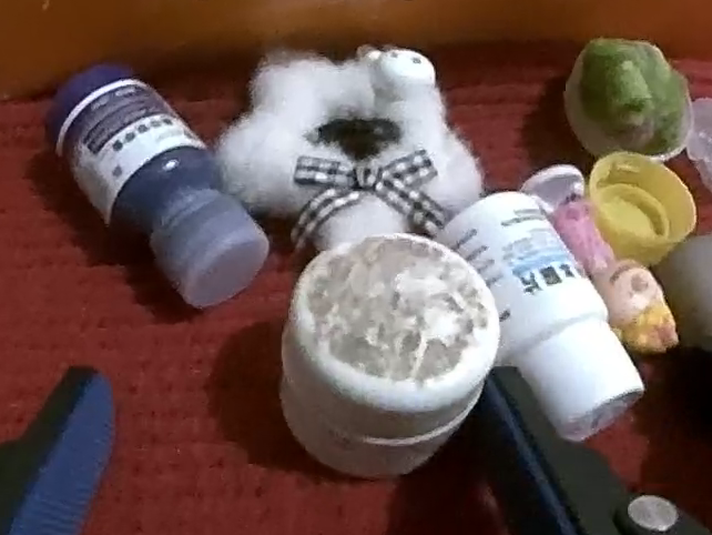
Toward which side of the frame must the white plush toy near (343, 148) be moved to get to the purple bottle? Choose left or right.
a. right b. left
b.

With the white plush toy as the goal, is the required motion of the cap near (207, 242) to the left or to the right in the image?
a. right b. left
a.

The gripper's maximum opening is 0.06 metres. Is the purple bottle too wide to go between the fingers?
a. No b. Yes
a.

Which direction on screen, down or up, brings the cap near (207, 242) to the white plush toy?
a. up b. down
a.

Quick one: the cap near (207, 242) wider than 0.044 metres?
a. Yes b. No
b.

